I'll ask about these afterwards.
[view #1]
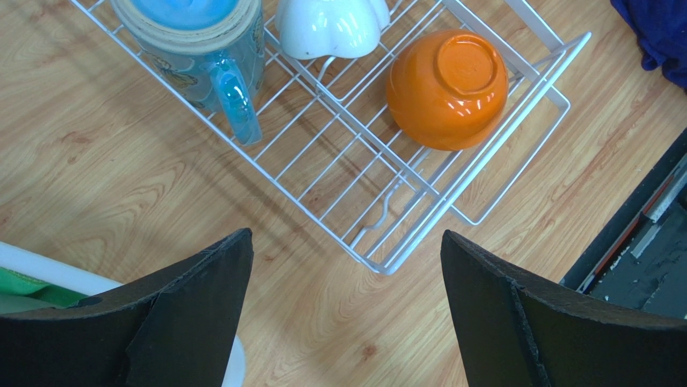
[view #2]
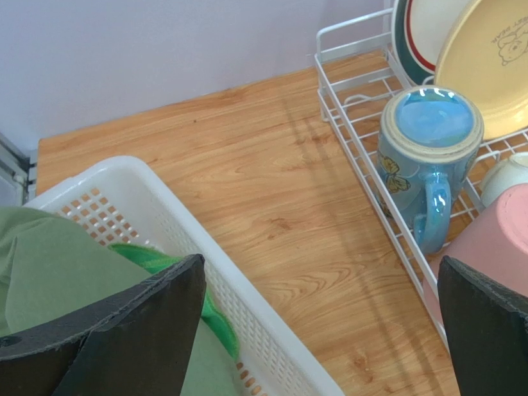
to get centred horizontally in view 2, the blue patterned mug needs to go left.
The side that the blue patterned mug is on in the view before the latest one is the left.
